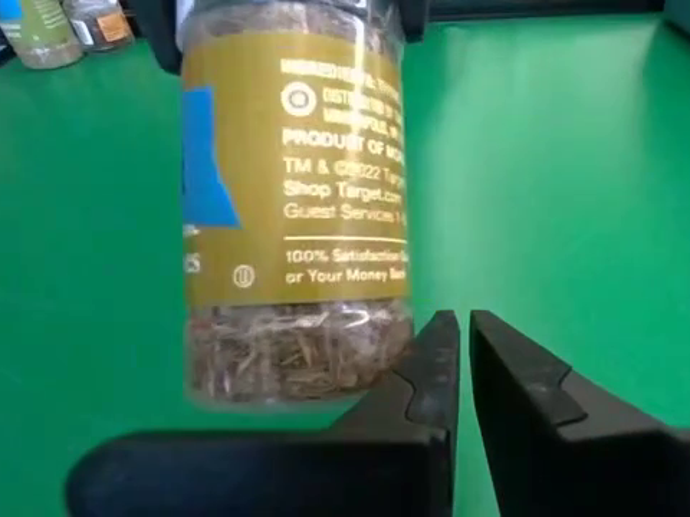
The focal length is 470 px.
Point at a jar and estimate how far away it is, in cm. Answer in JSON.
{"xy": [299, 328], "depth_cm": 8.5}
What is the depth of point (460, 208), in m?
0.236
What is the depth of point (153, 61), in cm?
37.9
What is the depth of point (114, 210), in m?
0.237
